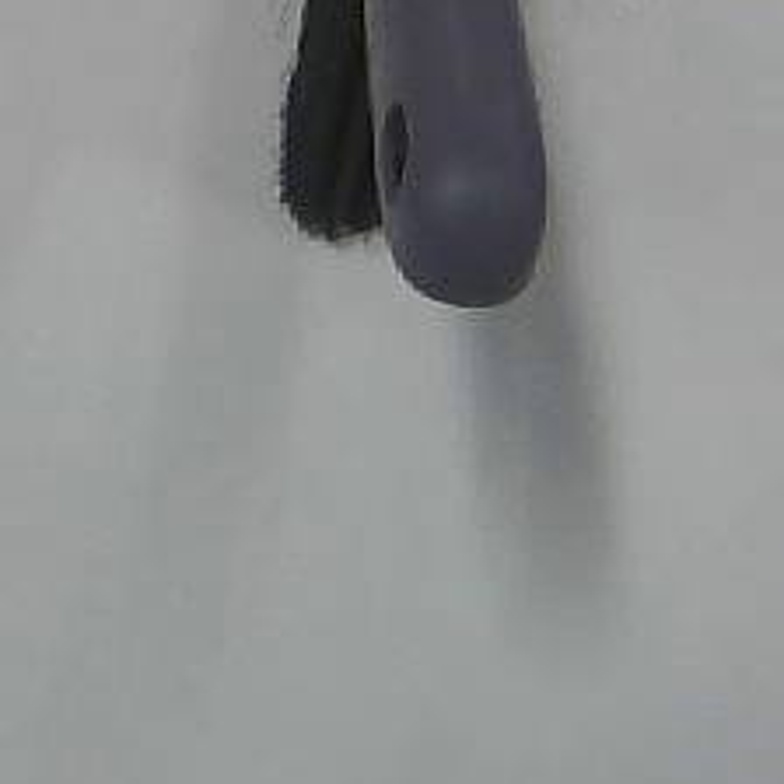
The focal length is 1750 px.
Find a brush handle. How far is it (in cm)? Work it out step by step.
Location: (453, 85)
Edge pixels: (373, 56), (522, 37)
Apparent size = √((522 − 373)² + (56 − 37)²) = 150 px
Actual size ≈ 2.8 cm
Depth = focal length × actual size ÷ apparent size = 1750 × 2.8 ÷ 150 = 32.7 cm
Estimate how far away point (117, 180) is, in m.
0.489
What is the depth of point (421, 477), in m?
0.436
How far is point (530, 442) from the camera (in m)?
0.443
